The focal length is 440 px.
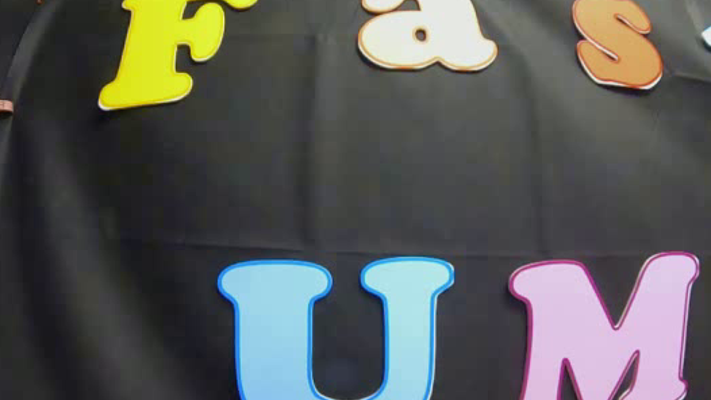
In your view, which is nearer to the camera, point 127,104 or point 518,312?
point 518,312

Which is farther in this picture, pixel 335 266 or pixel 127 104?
pixel 127 104

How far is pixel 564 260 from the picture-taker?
22.54 inches

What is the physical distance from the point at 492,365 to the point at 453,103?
1.431 ft

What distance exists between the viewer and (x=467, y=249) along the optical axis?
0.578m

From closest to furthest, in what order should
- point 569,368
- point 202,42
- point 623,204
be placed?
point 569,368 < point 623,204 < point 202,42

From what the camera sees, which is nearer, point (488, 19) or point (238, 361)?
point (238, 361)

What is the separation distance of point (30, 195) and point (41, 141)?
0.386 ft

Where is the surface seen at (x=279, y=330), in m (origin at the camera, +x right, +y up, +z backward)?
(-0.099, -0.196, -0.542)

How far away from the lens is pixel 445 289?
0.561 metres

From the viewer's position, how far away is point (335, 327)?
54.5cm

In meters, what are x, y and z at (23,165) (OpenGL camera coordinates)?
(-0.588, 0.082, -0.608)

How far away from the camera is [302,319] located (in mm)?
547

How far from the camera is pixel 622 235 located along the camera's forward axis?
0.583 m

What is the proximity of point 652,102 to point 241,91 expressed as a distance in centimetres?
73.5

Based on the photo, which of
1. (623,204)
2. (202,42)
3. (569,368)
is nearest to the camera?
(569,368)

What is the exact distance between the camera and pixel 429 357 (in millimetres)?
534

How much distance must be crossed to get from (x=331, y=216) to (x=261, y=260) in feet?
0.384

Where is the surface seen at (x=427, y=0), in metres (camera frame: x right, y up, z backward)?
(0.142, 0.411, -0.707)

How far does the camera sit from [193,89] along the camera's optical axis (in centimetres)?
65.0

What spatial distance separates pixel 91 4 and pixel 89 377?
2.790 feet

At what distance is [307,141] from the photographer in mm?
623

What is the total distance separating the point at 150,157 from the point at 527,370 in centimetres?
66.5
